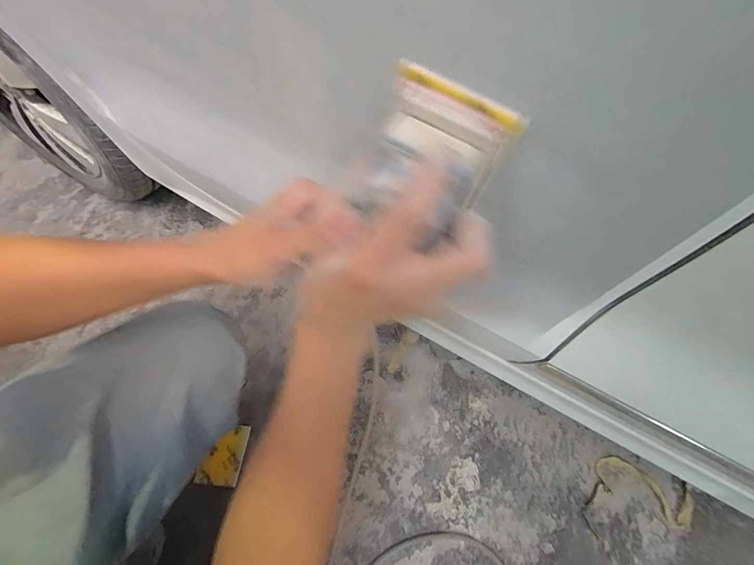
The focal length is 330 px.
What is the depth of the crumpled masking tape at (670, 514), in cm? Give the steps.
Edge pixels: (594, 483), (694, 505)
Actual span: about 18.7 cm
Apparent span = sqrt((694 - 594)^2 + (505 - 483)^2) = 102 px
Depth = focal length * actual span / apparent span = 330 * 18.7 / 102 = 60.5 cm
